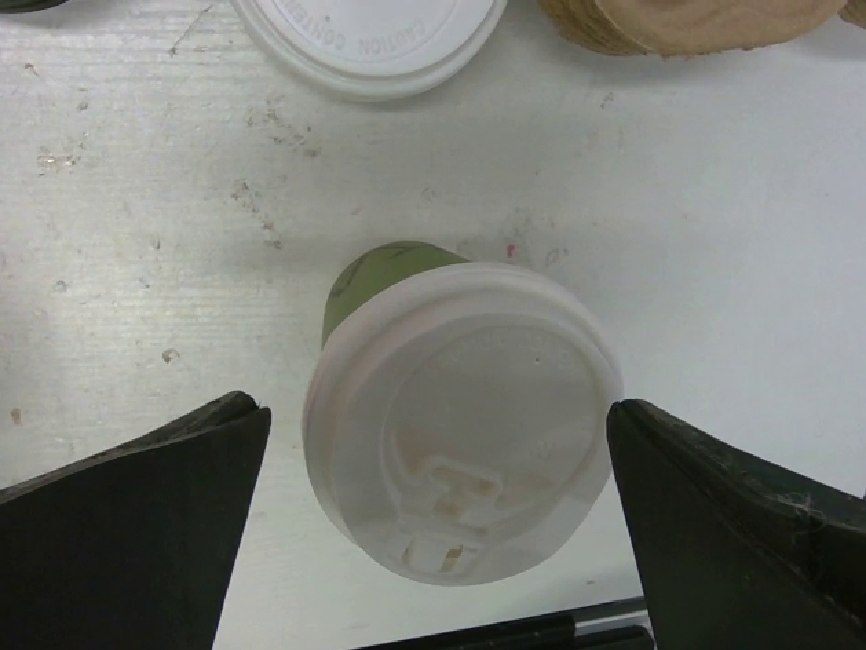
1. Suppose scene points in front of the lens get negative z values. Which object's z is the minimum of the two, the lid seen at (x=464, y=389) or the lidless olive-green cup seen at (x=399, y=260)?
the lidless olive-green cup
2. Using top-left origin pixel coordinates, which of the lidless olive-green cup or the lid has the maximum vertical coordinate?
the lid
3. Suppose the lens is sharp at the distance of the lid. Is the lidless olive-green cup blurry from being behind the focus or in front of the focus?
behind the focus
